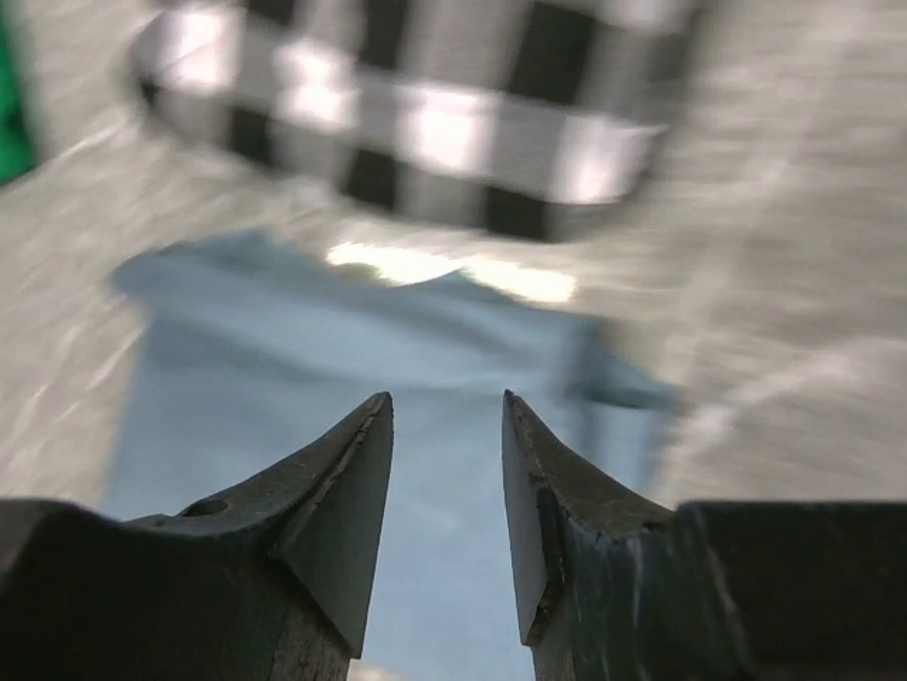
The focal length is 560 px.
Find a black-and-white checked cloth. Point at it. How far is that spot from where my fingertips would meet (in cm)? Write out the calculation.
Where the fingertips would meet: at (445, 407), depth ≈ 14.9 cm
Black-and-white checked cloth: at (505, 117), depth ≈ 23.9 cm
Ahead = object depth − fingertip depth = 23.9 − 14.9 = 9.0 cm
Right of the fingertips ≈ 2.2 cm
Down from the fingertips ≈ -11.3 cm
Straight-line distance = √(ahead² + right² + down²) = √(9.0² + 2.2² + (-11.3)²) = 14.6 cm
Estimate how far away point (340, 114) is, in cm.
27.3
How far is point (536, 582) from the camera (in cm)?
7.8
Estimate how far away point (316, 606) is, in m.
0.078
